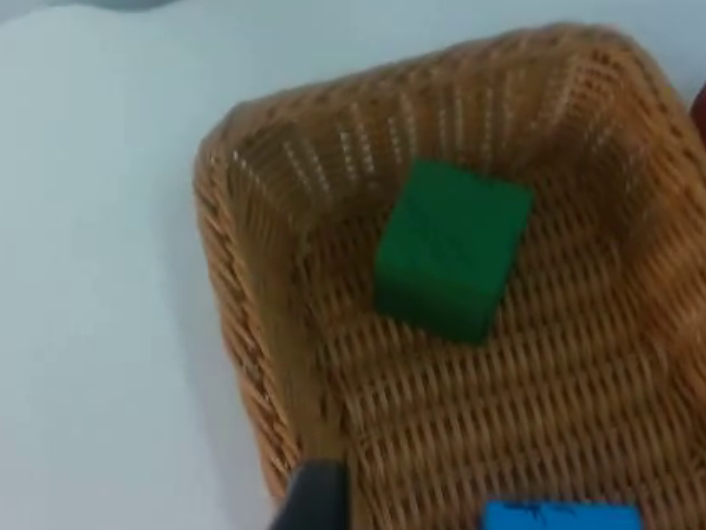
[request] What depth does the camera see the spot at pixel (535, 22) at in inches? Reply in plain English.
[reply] The range from the camera to the spot at pixel (535, 22) is 20.5 in.
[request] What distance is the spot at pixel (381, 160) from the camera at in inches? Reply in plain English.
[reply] The z-distance from the camera to the spot at pixel (381, 160) is 17.6 in.
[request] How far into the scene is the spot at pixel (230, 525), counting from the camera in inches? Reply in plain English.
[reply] From where the picture was taken, the spot at pixel (230, 525) is about 16.1 in away.
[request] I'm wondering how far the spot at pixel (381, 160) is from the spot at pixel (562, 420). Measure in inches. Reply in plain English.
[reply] The Euclidean distance from the spot at pixel (562, 420) to the spot at pixel (381, 160) measures 5.2 in.
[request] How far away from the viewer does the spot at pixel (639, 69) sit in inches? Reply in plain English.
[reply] The depth of the spot at pixel (639, 69) is 16.7 in.
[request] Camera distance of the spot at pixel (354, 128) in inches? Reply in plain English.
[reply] The spot at pixel (354, 128) is at a depth of 17.0 in.
